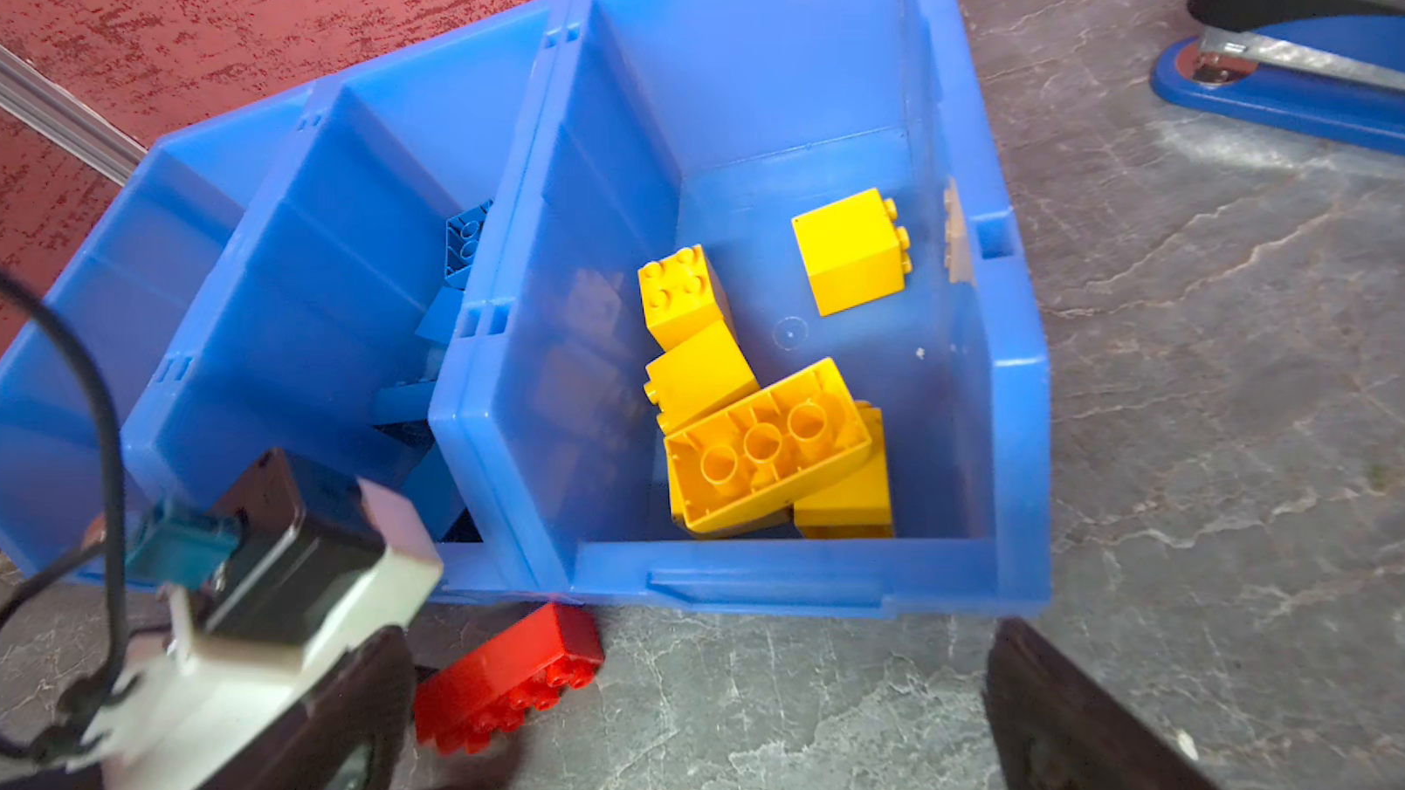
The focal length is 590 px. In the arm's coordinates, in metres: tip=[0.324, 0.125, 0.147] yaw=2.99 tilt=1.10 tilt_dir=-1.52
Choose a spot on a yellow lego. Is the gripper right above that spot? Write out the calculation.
Yellow lego: at (855, 244)
Where the gripper would land: (843, 717)
Error right in the picture ≈ 0.033 m
Error up in the picture ≈ 0.156 m
Picture right, in the arm's axes = (cos(yaw), sin(yaw)) = (cos(2.99), sin(2.99)) = (-0.989, 0.151)
Picture up, in the arm's axes = (-sin(yaw), cos(yaw)) = (-0.151, -0.989)
Move = error right * picture right + error up * picture up = 0.033 * (-0.989, 0.151) + 0.156 * (-0.151, -0.989) = (-0.056, -0.149) m
New position = tip + move = (0.324, 0.125) + (-0.056, -0.149) = (0.268, -0.024) m
Length of the move = sqrt((-0.056)^2 + (-0.149)^2) = 0.159 m
Lined up (within 0.02 m)? 0.159 >= 0.02, so no
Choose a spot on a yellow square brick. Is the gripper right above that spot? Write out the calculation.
Yellow square brick: at (850, 510)
Where the gripper would land: (843, 717)
Error right in the picture ≈ 0.016 m
Error up in the picture ≈ 0.053 m
Picture right, in the arm's axes = (cos(yaw), sin(yaw)) = (cos(2.99), sin(2.99)) = (-0.989, 0.151)
Picture up, in the arm's axes = (-sin(yaw), cos(yaw)) = (-0.151, -0.989)
Move = error right * picture right + error up * picture up = 0.016 * (-0.989, 0.151) + 0.053 * (-0.151, -0.989) = (-0.024, -0.050) m
New position = tip + move = (0.324, 0.125) + (-0.024, -0.050) = (0.300, 0.075) m
Length of the move = sqrt((-0.024)^2 + (-0.050)^2) = 0.055 m
Lined up (within 0.02 m)? 0.055 >= 0.02, so no
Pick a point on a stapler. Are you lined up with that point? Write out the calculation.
Stapler: at (1379, 51)
Where the gripper would land: (843, 717)
Error right in the picture ≈ 0.219 m
Error up in the picture ≈ 0.183 m
Picture right, in the arm's axes = (cos(yaw), sin(yaw)) = (cos(2.99), sin(2.99)) = (-0.989, 0.151)
Picture up, in the arm's axes = (-sin(yaw), cos(yaw)) = (-0.151, -0.989)
Move = error right * picture right + error up * picture up = 0.219 * (-0.989, 0.151) + 0.183 * (-0.151, -0.989) = (-0.244, -0.148) m
New position = tip + move = (0.324, 0.125) + (-0.244, -0.148) = (0.080, -0.023) m
Length of the move = sqrt((-0.244)^2 + (-0.148)^2) = 0.285 m
Lined up (within 0.02 m)? 0.285 >= 0.02, so no
